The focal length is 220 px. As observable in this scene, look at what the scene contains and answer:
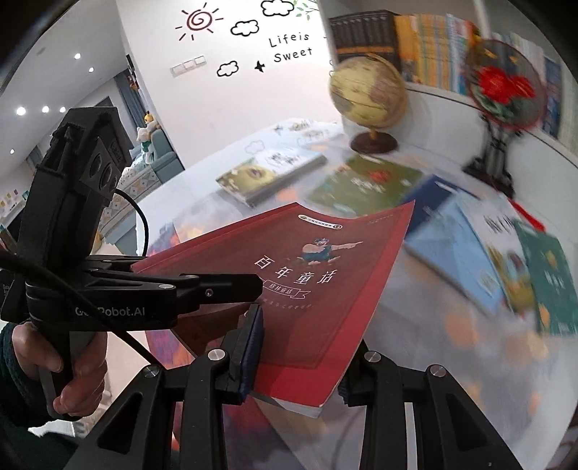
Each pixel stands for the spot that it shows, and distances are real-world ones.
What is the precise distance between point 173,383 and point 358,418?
0.195 metres

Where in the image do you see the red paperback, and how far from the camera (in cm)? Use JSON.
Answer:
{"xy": [307, 282], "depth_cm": 15.6}

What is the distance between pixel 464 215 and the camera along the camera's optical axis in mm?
282

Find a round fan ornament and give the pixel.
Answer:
(505, 87)

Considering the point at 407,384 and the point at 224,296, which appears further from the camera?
the point at 224,296

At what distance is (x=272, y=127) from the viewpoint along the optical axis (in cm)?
83.6

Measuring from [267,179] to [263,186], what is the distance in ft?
0.076

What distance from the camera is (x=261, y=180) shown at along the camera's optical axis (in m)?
0.450

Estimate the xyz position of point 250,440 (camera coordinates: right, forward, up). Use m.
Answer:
(-0.044, 0.177, -0.203)

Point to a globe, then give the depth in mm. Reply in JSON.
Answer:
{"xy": [368, 98], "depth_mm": 366}

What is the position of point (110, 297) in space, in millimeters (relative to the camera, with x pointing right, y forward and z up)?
(-67, 61, -16)

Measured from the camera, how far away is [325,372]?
8.2cm

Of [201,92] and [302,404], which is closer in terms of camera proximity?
[302,404]

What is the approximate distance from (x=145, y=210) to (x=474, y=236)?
0.854m

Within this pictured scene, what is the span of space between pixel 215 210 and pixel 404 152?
1.634 feet

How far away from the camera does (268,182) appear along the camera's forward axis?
44.0 cm

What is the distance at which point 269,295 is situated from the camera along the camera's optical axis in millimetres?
151

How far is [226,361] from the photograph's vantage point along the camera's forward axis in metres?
0.076

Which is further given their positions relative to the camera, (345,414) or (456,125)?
(456,125)

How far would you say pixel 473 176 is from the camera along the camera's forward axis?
375 millimetres
